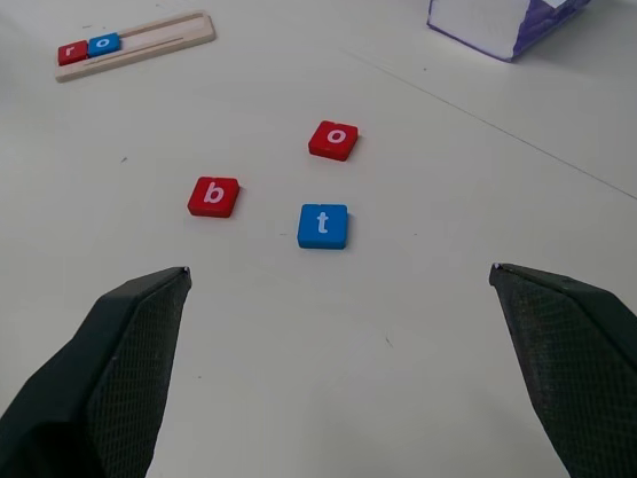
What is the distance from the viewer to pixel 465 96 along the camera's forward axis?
1.196 ft

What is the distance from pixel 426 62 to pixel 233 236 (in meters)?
0.236

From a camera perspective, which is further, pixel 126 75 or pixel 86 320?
pixel 126 75

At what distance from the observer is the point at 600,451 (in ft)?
0.228

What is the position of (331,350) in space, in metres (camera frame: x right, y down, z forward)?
(0.007, 0.058, 0.239)

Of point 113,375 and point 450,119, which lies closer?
point 113,375

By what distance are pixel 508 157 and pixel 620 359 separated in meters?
0.281

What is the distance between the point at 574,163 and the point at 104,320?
0.323m

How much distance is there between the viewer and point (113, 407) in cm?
6.2

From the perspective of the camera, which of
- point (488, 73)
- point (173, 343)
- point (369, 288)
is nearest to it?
point (173, 343)

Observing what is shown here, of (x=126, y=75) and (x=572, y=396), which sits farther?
(x=126, y=75)

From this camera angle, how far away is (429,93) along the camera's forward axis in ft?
1.211

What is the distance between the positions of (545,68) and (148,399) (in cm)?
40.7

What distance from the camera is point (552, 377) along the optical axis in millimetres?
83

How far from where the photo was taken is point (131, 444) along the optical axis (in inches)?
2.66

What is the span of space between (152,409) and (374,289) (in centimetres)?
19.4

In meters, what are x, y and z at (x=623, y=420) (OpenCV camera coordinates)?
(0.043, 0.026, 0.065)

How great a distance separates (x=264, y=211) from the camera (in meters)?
0.304

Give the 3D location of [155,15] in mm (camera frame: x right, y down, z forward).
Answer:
(-176, -241, 474)

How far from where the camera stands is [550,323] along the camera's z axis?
83mm

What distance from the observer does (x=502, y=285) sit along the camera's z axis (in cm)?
10.3

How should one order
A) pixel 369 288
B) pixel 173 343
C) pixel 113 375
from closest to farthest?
pixel 113 375, pixel 173 343, pixel 369 288

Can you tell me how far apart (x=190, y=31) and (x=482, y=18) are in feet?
0.912
